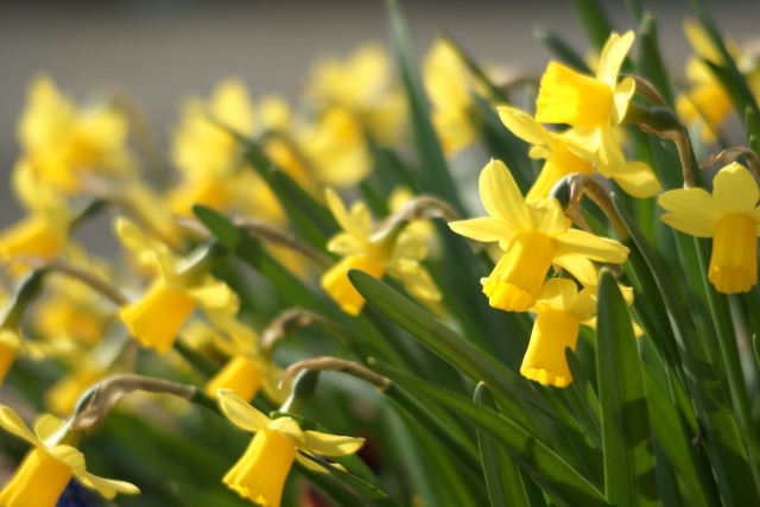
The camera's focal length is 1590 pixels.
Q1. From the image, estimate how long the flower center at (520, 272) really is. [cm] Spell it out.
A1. three centimetres

